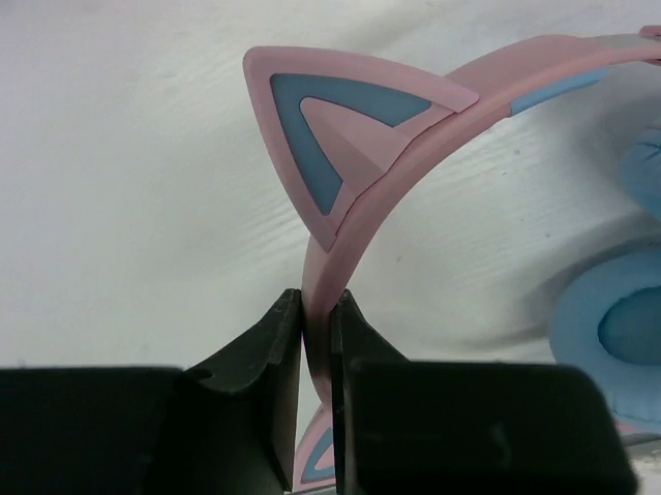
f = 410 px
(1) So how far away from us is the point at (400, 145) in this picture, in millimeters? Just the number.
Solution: 102
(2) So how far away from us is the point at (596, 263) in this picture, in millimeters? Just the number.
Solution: 216
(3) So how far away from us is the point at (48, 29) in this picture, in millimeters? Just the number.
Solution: 191
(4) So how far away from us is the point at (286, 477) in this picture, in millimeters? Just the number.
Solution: 88
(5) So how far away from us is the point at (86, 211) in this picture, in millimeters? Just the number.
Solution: 232
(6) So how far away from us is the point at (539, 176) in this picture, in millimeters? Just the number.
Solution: 199
